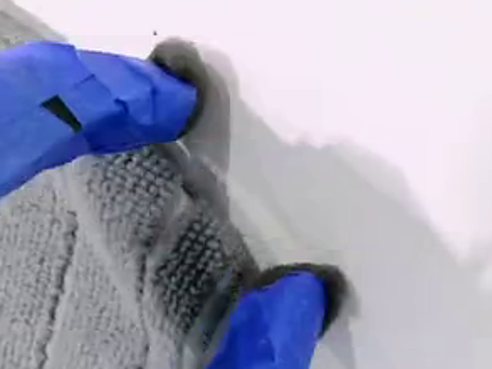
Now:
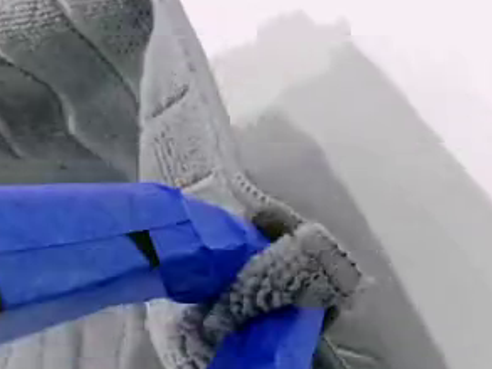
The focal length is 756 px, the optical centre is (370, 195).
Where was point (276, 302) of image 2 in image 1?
moved
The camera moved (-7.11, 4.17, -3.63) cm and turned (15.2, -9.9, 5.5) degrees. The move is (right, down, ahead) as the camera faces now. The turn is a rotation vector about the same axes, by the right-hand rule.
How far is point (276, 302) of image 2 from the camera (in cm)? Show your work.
Same point in image 1: it moved, so can't triangulate
Estimated depth ≈ 12.3 cm
